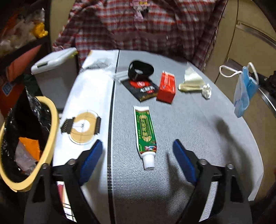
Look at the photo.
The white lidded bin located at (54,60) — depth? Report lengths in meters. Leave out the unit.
0.283
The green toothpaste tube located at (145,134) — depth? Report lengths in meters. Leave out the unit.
0.149
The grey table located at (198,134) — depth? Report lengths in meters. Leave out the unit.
0.167
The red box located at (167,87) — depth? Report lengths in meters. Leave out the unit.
0.202
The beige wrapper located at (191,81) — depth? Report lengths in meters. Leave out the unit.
0.244
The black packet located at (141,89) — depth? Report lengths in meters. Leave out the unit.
0.229
